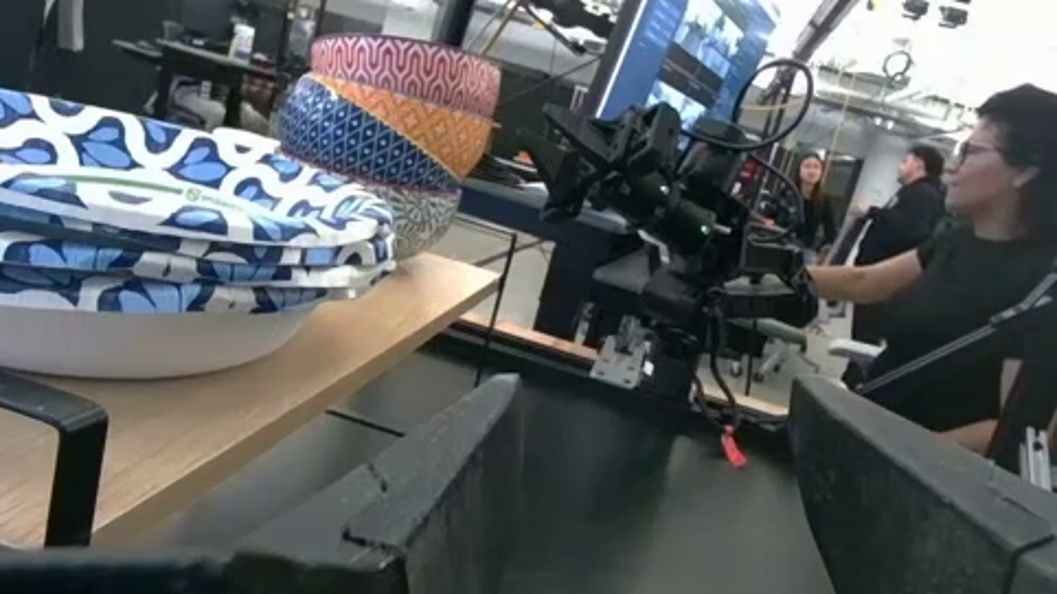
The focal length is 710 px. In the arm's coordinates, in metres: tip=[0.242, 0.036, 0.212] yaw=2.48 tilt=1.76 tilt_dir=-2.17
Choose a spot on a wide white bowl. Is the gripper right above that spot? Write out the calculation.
Wide white bowl: at (40, 340)
Spot straight below the gripper: below the image
Offset right in the image ≈ -0.154 m
Offset up in the image ≈ 0.082 m
Image right, in the arm's axes = (cos(yaw), sin(yaw)) = (cos(2.48), sin(2.48)) = (-0.789, 0.614)
Image up, in the arm's axes = (-sin(yaw), cos(yaw)) = (-0.614, -0.789)
Move = offset right · image right + offset up · image up = -0.154 · (-0.789, 0.614) + 0.082 · (-0.614, -0.789) = (0.071, -0.159) m
Target = tip + move = (0.242, 0.036) + (0.071, -0.159) = (0.313, -0.123) m
Distance to move = √(0.071² + (-0.159)²) = 0.174 m
Lined up (within 0.02 m)? 0.174 ≥ 0.02, so no
